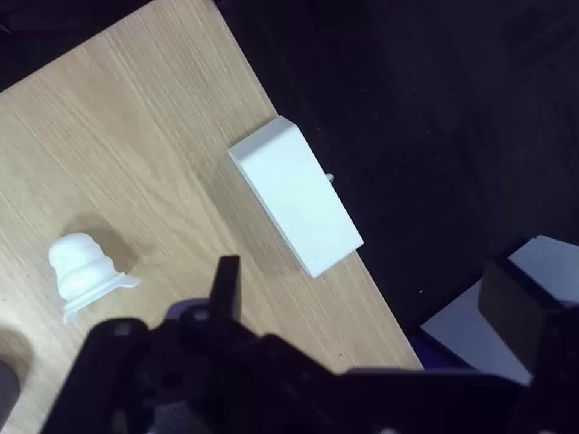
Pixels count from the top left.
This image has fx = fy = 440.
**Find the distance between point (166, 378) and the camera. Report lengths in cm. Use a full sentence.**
From the viewpoint of this photo, point (166, 378) is 11.2 cm away.

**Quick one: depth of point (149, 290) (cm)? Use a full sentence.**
The camera's distance to point (149, 290) comes out to 53.7 cm.

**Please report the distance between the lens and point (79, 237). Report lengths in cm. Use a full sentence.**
The scene depth at point (79, 237) is 46.5 cm.

